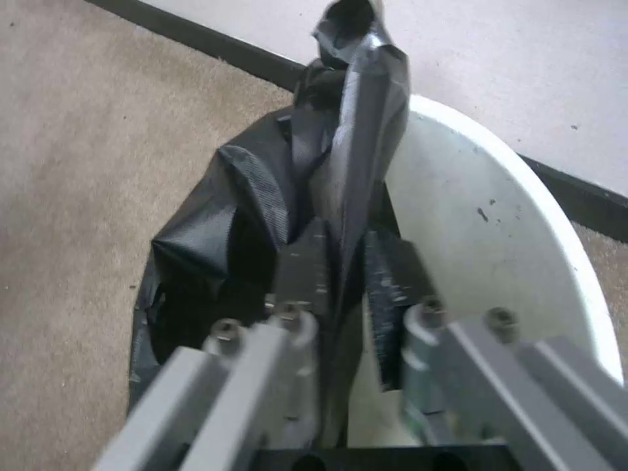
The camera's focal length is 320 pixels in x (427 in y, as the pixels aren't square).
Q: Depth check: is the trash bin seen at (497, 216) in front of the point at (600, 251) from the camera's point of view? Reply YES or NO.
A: YES.
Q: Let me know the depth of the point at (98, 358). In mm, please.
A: That's 490 millimeters.
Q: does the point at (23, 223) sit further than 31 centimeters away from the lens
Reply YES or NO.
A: YES.
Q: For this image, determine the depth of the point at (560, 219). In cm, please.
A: Approximately 18.0 centimeters.
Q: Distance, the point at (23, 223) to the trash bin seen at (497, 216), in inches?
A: My estimate is 30.9 inches.
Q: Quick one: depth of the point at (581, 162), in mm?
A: About 414 millimeters.
